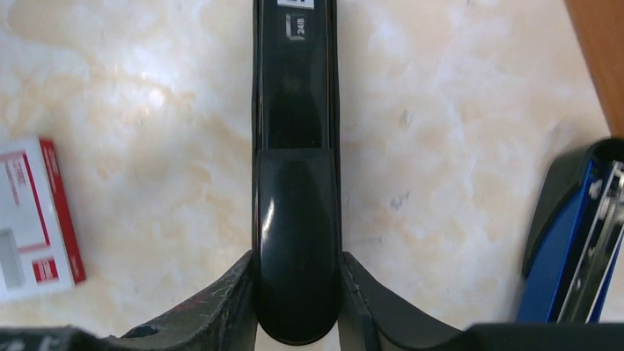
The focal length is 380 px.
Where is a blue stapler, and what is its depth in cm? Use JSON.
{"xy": [593, 182], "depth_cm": 15.2}
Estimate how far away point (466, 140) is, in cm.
17.7
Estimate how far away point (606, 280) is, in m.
0.152
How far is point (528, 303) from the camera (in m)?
0.165
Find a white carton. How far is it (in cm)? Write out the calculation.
Pixel: (7, 172)
Opposite edges: (2, 145), (38, 293)
Apparent size = √((38 - 2)² + (293 - 145)²) = 152 px
Physical size ≈ 6.7 cm
Depth = focal length · physical size / apparent size = 380 · 6.7 / 152 = 16.8 cm
